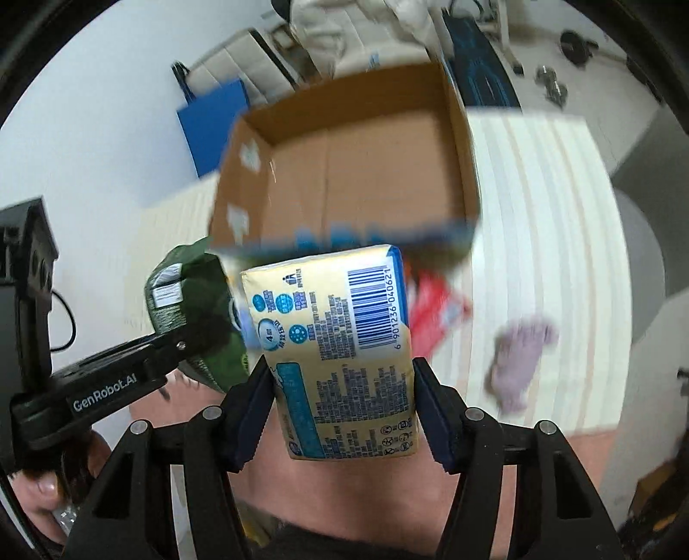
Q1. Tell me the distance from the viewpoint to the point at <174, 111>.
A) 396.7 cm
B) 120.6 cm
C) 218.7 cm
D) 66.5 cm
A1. D) 66.5 cm

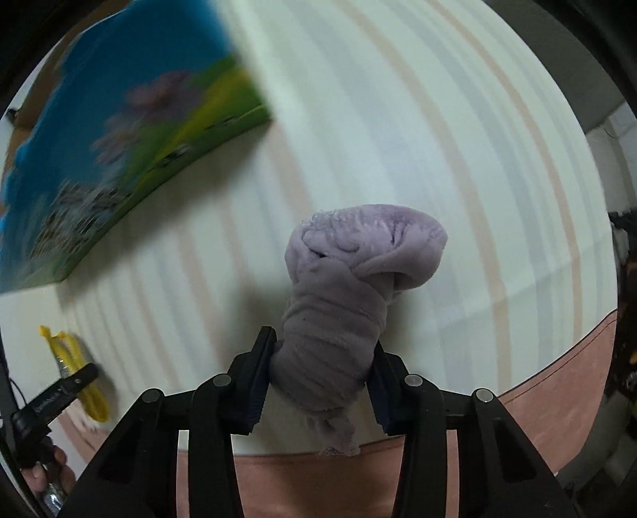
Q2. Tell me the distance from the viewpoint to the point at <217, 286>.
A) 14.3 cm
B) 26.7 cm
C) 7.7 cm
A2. A) 14.3 cm

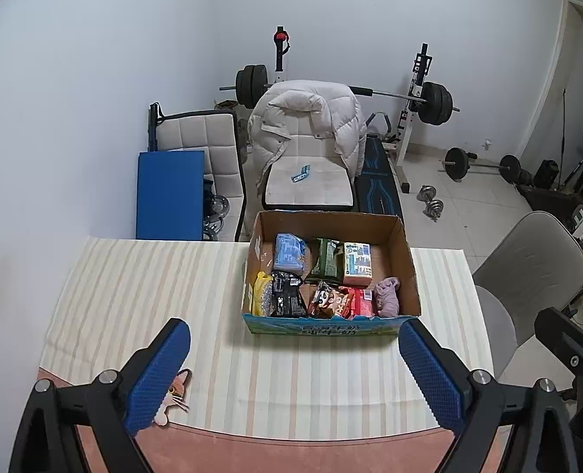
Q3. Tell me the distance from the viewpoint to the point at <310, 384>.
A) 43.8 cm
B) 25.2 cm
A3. A) 43.8 cm

